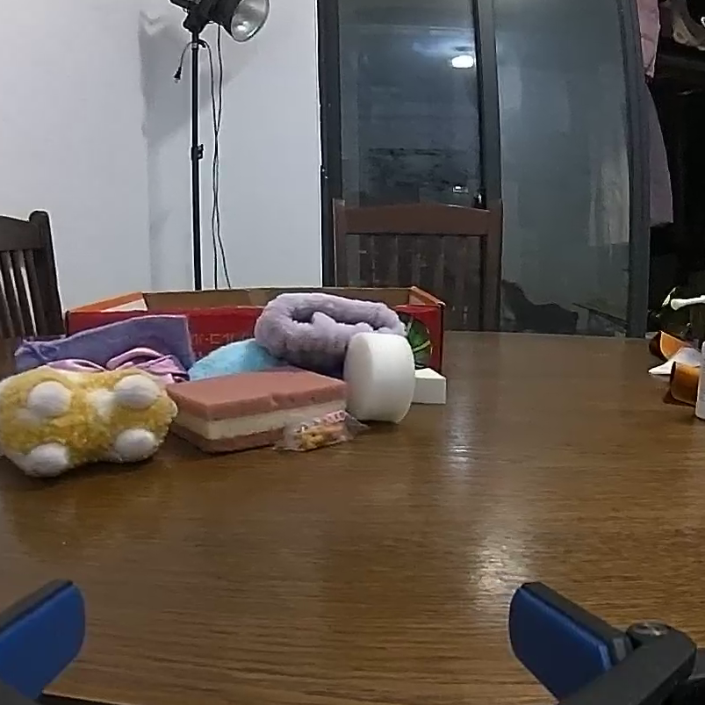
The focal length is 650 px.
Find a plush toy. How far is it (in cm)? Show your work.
Position in the image: (51, 420)
Edges: (66, 370), (83, 464)
Size in pixels = sqrt((83 - 66)^2 + (464 - 370)^2) = 96 px
True size: about 5.3 cm
Depth = focal length * true size / size in pixels = 650 * 5.3 / 96 = 35.9 cm
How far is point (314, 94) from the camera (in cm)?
202.7
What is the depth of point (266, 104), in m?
2.036
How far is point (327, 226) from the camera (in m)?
2.174
